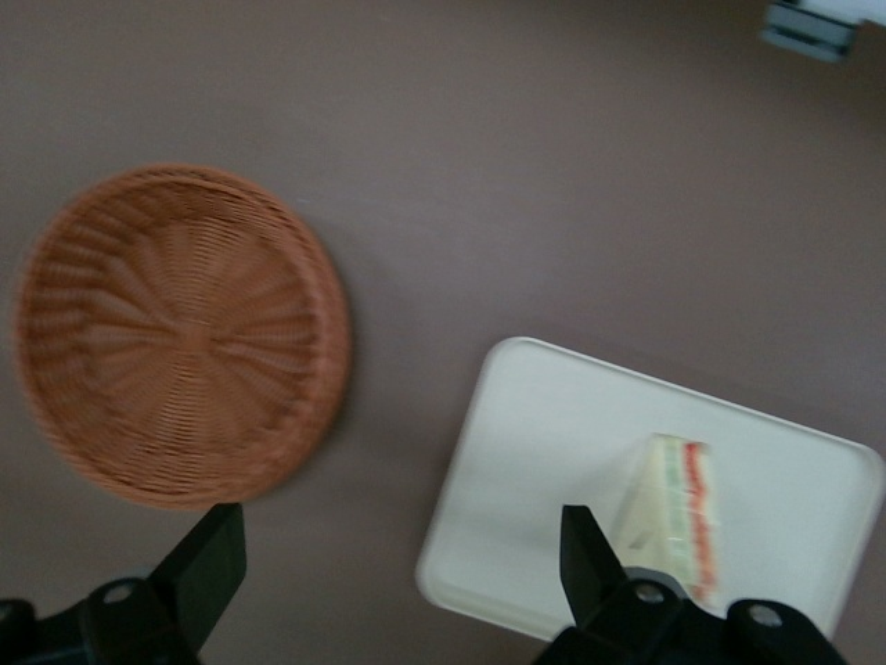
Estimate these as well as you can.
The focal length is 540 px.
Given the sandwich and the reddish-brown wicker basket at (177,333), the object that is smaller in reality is the sandwich.
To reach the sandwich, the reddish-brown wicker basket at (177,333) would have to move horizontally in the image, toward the right.
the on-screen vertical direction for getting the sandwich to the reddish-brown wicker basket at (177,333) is up
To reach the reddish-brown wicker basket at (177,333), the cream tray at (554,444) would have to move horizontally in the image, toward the left.
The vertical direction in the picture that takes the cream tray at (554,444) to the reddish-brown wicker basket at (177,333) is up.
